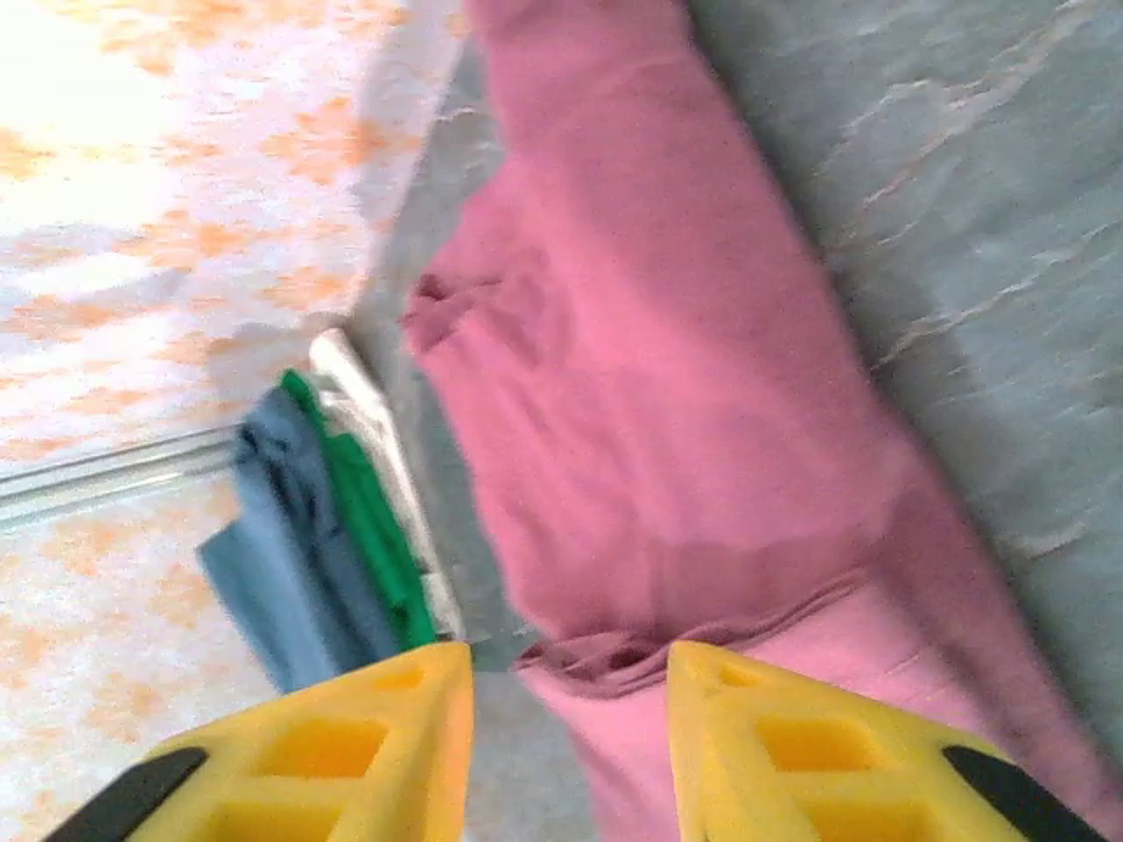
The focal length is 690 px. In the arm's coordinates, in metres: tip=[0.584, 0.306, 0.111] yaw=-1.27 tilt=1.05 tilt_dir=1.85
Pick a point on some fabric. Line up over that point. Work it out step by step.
Fabric: at (688, 456)
Going straight down, the gripper lands at: (844, 551)
Offset right in the picture: about -0.032 m
Offset up in the picture: about 0.006 m
Picture right, in the arm's axes = (cos(yaw), sin(yaw)) = (cos(-1.27), sin(-1.27)) = (0.296, -0.955)
Picture up, in the arm's axes = (-sin(yaw), cos(yaw)) = (0.955, 0.296)
Move = offset right * picture right + offset up * picture up = -0.032 * (0.296, -0.955) + 0.006 * (0.955, 0.296) = (-0.004, 0.032) m
New position = tip + move = (0.584, 0.306) + (-0.004, 0.032) = (0.580, 0.338) m
Distance to move = sqrt((-0.004)^2 + 0.032^2) = 0.032 m
Lined up to begin with (within 0.02 m)? 0.032 >= 0.02, so no
